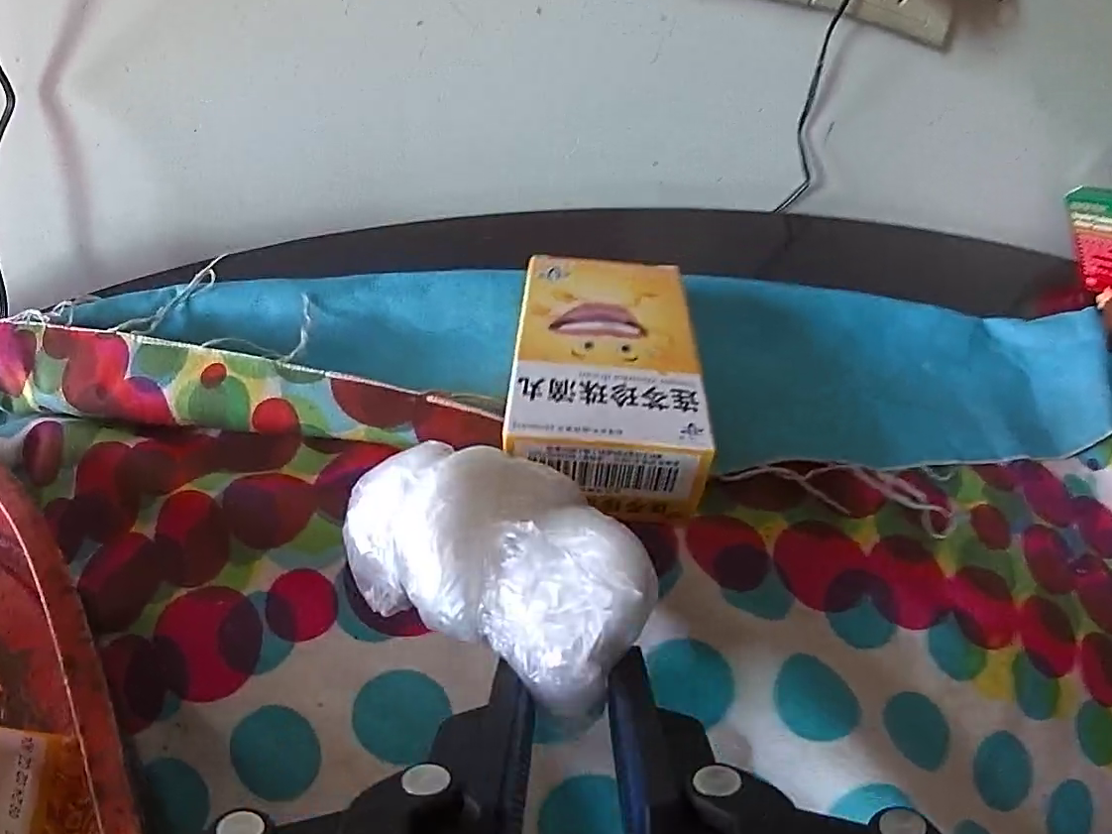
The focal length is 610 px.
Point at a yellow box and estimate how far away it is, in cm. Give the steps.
Position in the image: (609, 390)
Edge pixels: (511, 380), (705, 396)
Apparent size = √((705 − 511)² + (396 − 380)²) = 195 px
Physical size ≈ 5.0 cm
Distance from the camera = focal length × physical size ÷ apparent size = 610 × 5.0 ÷ 195 = 15.6 cm
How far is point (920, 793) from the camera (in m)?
0.12
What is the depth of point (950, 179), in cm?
27.9
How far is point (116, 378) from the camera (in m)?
0.17
